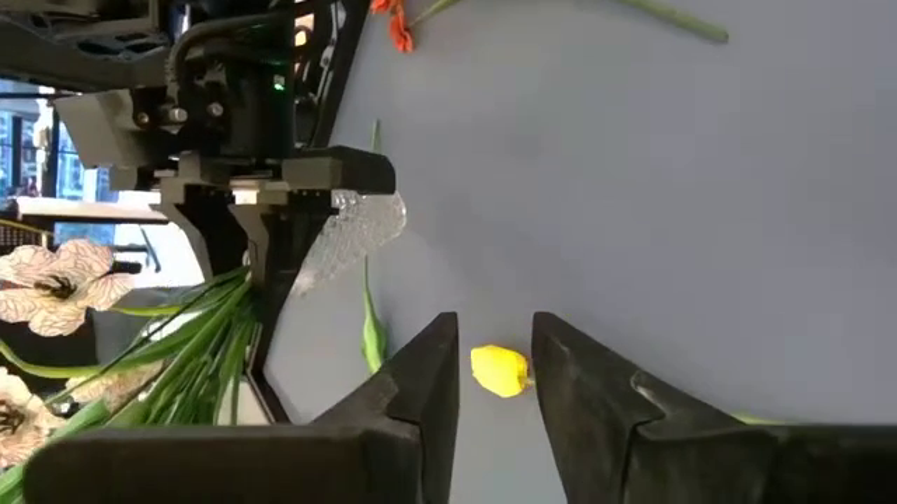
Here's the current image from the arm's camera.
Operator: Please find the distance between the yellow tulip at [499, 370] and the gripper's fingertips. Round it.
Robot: about 0.22 m
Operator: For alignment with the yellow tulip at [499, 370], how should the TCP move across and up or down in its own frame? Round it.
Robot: 0.02 m right; 0.13 m down
